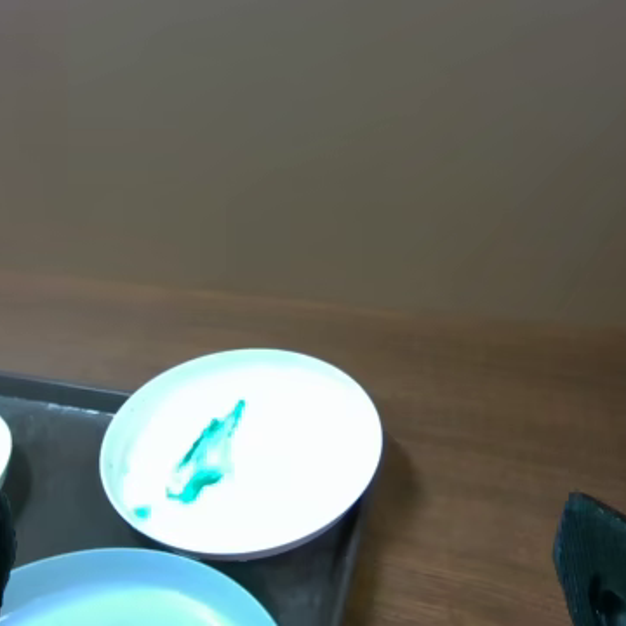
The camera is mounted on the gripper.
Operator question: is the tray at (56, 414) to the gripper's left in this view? yes
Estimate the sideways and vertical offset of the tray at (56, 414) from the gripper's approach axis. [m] 0.184 to the left, then 0.190 down
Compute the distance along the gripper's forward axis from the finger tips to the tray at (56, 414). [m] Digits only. 0.300
